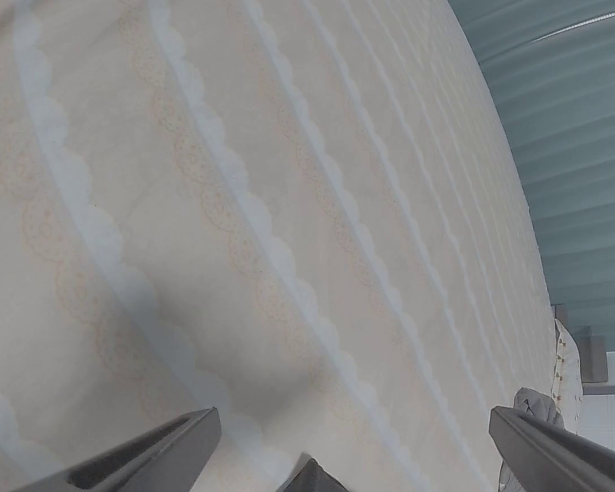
1. Order pixel 529,475 and pixel 458,383 by distance to the camera: which is closest?
Pixel 529,475
2. distance from camera to pixel 475,366, in inches?
12.9 in
3. Is pixel 594,270 farther from the camera than pixel 123,181, or is it the other way around?
Pixel 594,270
4. checking depth order, pixel 389,157 or pixel 304,264 nearer the camera?
Pixel 304,264
